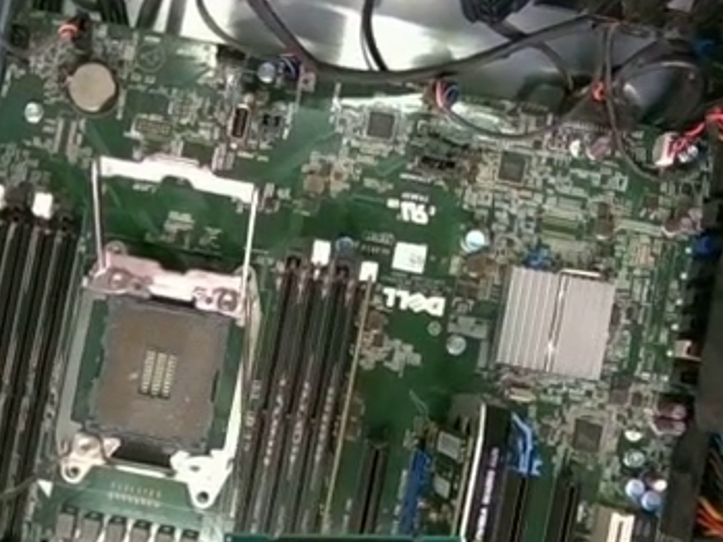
Which one is deeper in the image, pixel [449, 430] or pixel [223, 11]?
1) pixel [223, 11] 2) pixel [449, 430]
Answer: 1) pixel [223, 11]
Checking: how far is the cpu cover at [175, 283] from my camera right now?
1) 7.1 centimetres 2) 33.2 centimetres 3) 15.3 centimetres 4) 3.3 centimetres
Answer: 2) 33.2 centimetres
How far from pixel [221, 111] is the cpu cover at [175, 283]?
1) 13.3 centimetres 2) 7.7 centimetres
Answer: 2) 7.7 centimetres
